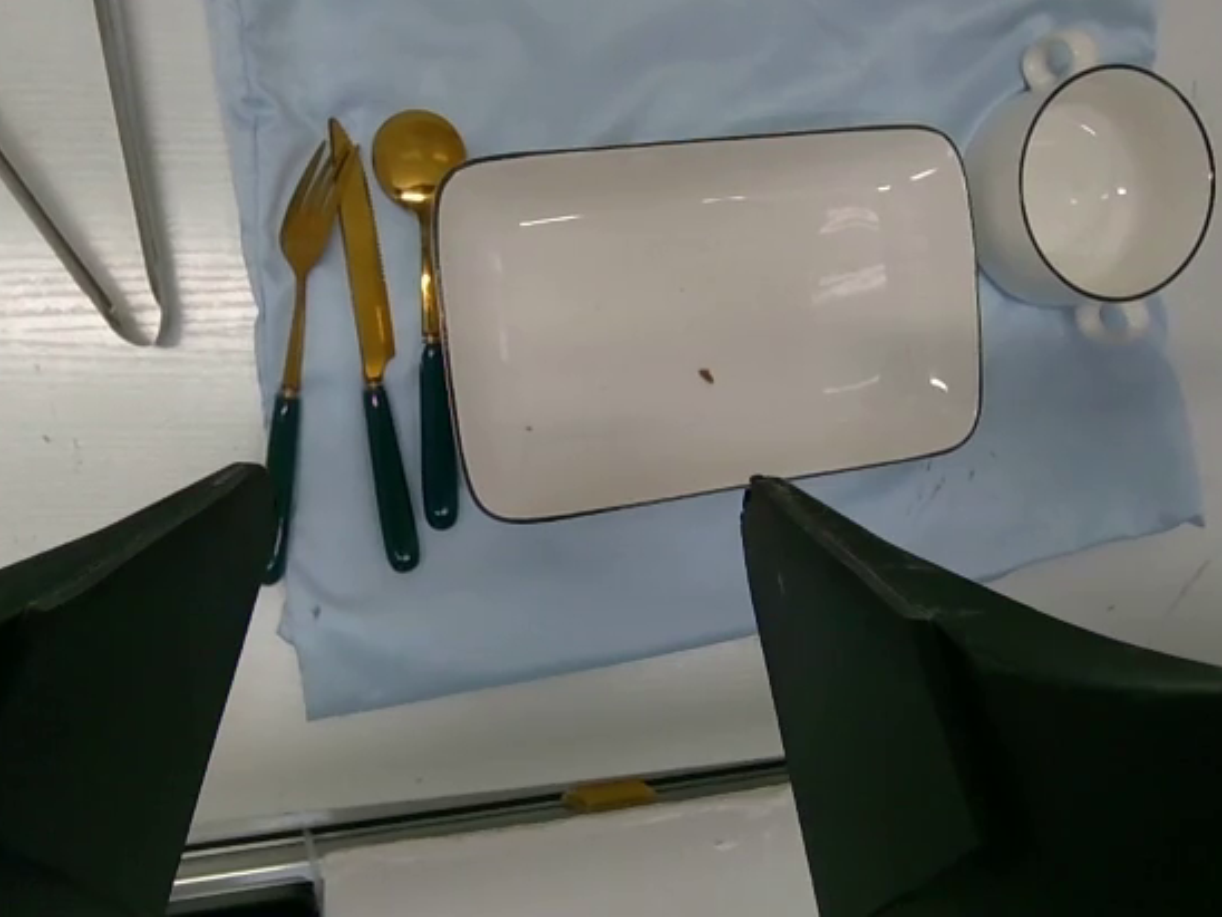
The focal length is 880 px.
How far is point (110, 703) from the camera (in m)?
0.10
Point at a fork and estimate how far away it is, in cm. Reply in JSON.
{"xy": [311, 213], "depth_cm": 36.7}
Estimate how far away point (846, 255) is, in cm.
41.1
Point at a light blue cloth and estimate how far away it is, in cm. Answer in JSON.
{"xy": [565, 1], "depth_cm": 38.7}
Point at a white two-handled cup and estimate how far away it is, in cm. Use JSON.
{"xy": [1089, 168], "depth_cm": 43.5}
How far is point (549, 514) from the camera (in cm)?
37.5
